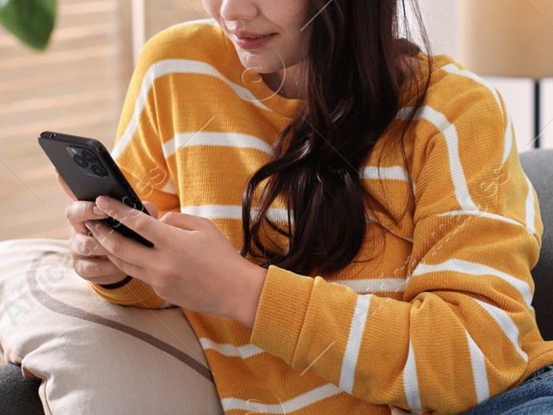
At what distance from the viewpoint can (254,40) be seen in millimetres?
1367

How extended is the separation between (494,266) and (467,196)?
0.27 ft

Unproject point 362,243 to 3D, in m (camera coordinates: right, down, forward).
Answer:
(0.09, 0.04, 1.34)

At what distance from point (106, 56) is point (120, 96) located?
0.36ft

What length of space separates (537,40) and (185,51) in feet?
3.34

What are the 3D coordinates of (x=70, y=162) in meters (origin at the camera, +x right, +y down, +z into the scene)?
(-0.20, -0.04, 1.25)

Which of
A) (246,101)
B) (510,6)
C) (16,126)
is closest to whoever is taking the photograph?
(246,101)

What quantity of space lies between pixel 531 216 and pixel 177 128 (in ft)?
1.34

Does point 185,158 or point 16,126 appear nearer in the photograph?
point 185,158

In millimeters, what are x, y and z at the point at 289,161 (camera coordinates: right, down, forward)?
(14, -50, 1373)

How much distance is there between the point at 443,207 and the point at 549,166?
14.9 inches

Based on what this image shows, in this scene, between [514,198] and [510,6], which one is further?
[510,6]

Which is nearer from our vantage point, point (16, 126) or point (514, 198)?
point (514, 198)

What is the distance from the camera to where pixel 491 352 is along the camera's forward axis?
4.02ft

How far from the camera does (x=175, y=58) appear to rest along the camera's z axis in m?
1.47

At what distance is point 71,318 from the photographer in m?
1.37

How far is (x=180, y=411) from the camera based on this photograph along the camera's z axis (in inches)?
52.0

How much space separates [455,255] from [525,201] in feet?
0.45

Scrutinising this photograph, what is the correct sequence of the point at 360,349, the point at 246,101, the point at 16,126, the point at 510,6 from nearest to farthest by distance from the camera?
the point at 360,349, the point at 246,101, the point at 510,6, the point at 16,126

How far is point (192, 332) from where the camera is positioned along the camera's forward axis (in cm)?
139

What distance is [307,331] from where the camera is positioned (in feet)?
4.03

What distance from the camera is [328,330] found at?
1230 millimetres

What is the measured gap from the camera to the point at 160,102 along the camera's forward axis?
147cm
